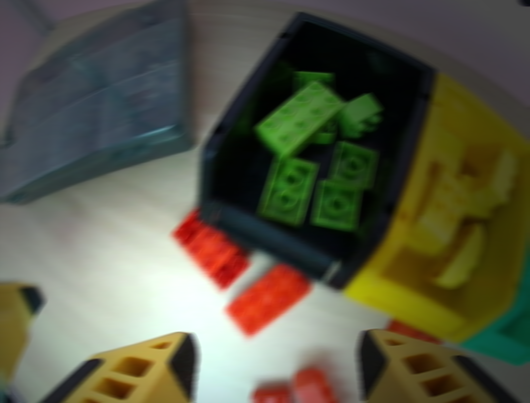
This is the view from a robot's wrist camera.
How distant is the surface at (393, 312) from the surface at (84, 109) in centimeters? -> 31.6 cm
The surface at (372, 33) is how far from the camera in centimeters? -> 26.2 cm
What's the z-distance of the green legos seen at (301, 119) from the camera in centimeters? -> 19.5 cm
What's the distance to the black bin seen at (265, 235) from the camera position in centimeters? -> 18.9 cm
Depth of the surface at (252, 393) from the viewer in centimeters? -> 20.5 cm
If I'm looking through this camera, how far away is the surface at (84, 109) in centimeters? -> 20.3 cm
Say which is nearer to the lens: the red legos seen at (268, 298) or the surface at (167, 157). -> The red legos seen at (268, 298)
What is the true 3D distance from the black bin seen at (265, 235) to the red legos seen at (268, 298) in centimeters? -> 5.1 cm
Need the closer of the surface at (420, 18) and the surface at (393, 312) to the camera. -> The surface at (393, 312)
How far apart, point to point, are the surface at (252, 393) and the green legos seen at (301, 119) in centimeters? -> 23.1 cm
